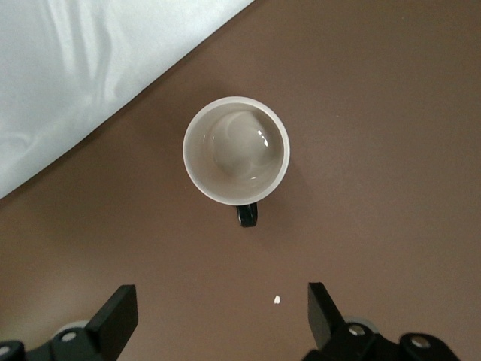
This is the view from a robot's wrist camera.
Which way and how far, horizontally and vertically, to line the fingers up with the handle at (246, 212)? The planar move that aligns the end effector with the handle at (246, 212) is 17 millimetres to the right and 7 millimetres up.
Is the robot's tool lined up with the cup at (236, 152), allowing 30 millimetres of error? Reply YES or NO. NO
In the direction the gripper is pointing, how far off is the cup at (236, 152)? Looking down the gripper's axis, the fingertips are behind the cup at (236, 152) by 186 millimetres.
